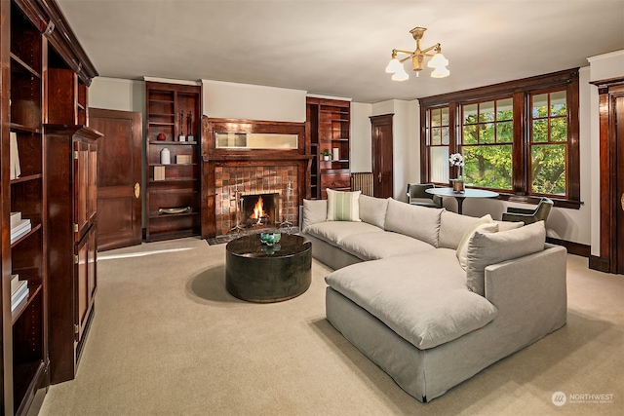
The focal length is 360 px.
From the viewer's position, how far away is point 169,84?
5.72m

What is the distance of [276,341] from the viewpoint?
8.57 feet

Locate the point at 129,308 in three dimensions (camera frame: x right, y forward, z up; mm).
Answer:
(-1660, 3227, -912)

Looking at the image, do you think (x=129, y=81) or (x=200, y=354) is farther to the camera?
(x=129, y=81)

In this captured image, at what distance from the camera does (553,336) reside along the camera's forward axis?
103 inches

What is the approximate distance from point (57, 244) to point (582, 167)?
20.1 feet

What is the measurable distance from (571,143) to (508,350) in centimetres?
417

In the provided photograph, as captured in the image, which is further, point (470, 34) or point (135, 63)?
point (135, 63)

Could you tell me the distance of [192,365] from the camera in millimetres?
2316

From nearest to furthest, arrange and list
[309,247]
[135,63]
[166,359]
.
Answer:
1. [166,359]
2. [309,247]
3. [135,63]

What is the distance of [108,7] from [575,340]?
458 cm

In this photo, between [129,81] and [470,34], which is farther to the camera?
[129,81]

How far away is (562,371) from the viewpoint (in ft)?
7.21

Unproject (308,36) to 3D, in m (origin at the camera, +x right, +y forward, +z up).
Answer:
(-0.04, 3.75, 1.81)

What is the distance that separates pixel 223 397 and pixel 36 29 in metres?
2.48

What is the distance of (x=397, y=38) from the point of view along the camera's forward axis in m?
3.82

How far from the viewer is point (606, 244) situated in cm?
423

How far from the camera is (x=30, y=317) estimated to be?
2.06 meters

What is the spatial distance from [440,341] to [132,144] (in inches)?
202

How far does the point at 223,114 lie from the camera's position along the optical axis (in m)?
6.02

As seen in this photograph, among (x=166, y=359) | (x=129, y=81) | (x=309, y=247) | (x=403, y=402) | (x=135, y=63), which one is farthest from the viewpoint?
(x=129, y=81)

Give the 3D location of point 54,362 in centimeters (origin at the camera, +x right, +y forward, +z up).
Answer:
(-157, 216, -94)

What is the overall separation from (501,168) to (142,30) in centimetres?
579
